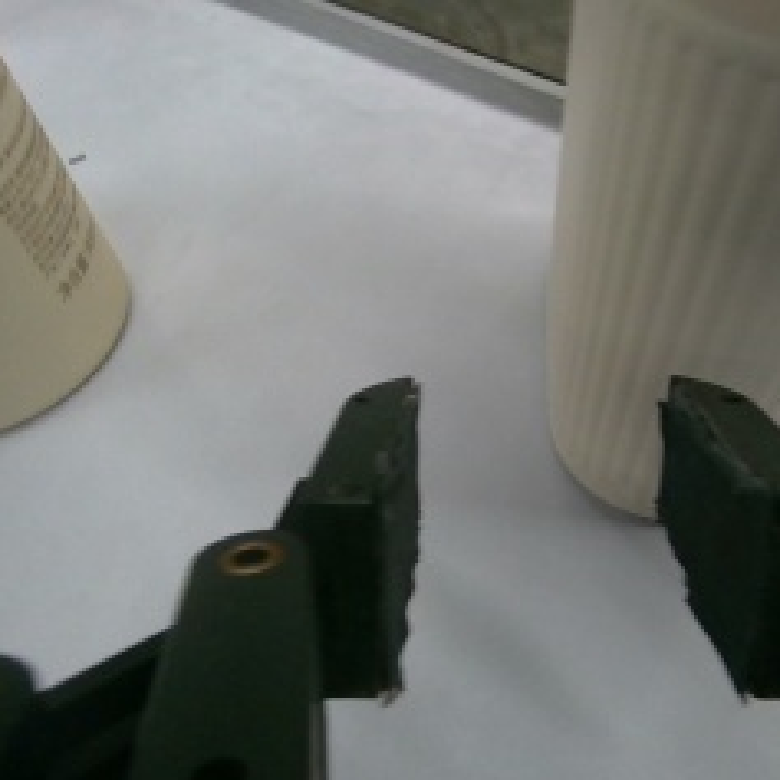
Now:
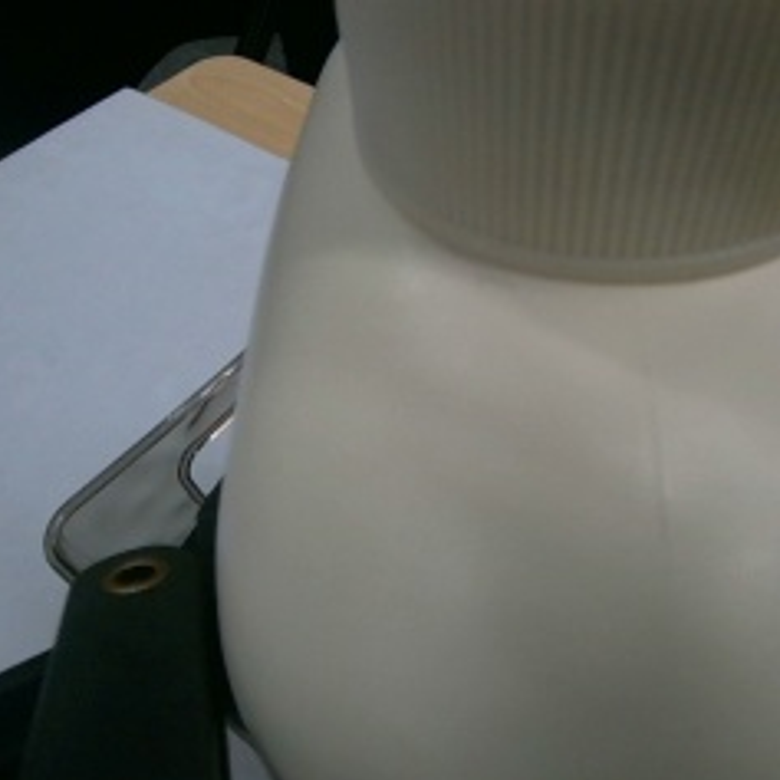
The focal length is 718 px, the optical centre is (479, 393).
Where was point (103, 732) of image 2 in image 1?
on the gripper
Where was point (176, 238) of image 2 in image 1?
out of view
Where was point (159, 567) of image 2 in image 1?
on the gripper
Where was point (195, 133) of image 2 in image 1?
out of view
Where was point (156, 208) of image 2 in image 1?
out of view
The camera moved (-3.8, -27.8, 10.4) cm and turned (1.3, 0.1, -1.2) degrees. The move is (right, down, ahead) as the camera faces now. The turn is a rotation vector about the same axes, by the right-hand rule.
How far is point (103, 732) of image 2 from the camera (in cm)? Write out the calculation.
In image 1: it moves with the camera, so can't triangulate
Estimated depth ≈ 5.9 cm
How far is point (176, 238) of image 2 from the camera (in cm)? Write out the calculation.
In image 1: out of view, so can't triangulate
Estimated depth ≈ 33.6 cm
